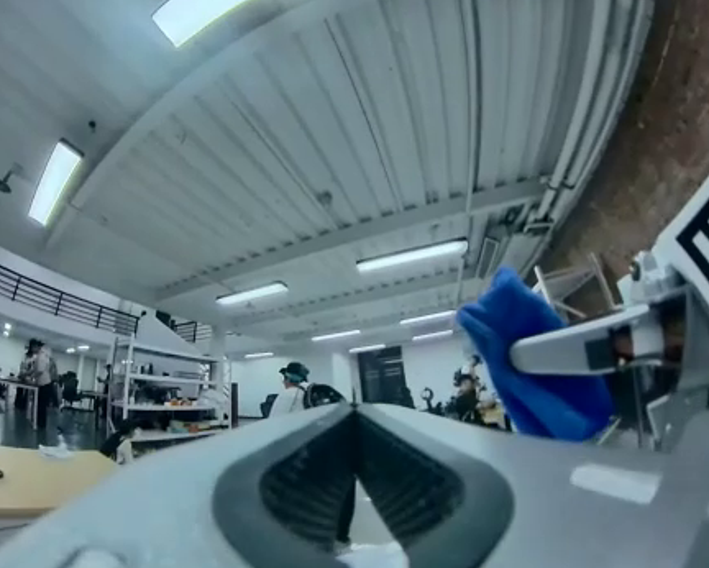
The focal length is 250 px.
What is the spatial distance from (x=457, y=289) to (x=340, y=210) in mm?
2491

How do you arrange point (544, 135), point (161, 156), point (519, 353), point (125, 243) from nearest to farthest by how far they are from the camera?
point (519, 353) → point (161, 156) → point (544, 135) → point (125, 243)

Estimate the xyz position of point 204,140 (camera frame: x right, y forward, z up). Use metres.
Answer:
(-1.009, 1.363, 0.982)

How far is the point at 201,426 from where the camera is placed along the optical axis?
3.167m

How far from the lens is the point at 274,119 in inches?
53.01

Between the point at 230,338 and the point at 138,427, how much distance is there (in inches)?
90.86

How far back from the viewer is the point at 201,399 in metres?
3.280

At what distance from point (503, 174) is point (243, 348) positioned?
15.962 feet

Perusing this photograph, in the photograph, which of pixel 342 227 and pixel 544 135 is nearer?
pixel 544 135

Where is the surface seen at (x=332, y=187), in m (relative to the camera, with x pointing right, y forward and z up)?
(-0.182, 1.986, 0.811)

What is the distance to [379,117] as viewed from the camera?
1.437 m

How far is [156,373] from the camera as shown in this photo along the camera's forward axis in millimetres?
2982

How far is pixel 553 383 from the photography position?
13.5cm

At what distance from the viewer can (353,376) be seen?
4.496 meters

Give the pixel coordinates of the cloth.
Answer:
(544, 404)

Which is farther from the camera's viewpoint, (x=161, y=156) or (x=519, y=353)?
(x=161, y=156)

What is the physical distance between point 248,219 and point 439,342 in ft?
11.988

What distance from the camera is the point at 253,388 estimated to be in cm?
465.6
